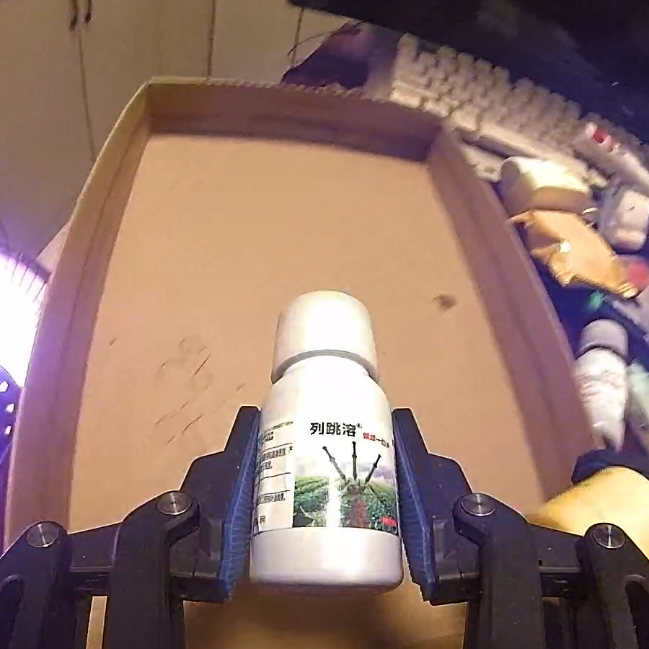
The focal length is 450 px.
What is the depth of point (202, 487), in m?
0.084
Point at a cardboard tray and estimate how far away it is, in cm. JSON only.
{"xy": [487, 221], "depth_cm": 23.4}
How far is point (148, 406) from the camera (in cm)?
15.7
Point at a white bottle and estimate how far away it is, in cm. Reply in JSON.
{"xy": [325, 444], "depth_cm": 9.1}
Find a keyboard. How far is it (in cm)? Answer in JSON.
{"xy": [480, 98], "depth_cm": 33.3}
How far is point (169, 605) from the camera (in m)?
0.054
